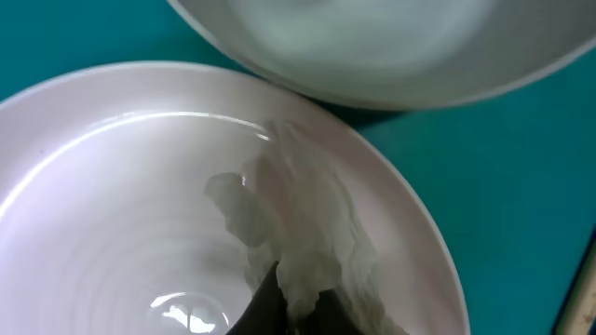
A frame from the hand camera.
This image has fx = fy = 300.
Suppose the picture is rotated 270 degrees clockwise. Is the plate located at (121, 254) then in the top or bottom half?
Bottom.
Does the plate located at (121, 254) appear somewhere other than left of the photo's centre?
No.
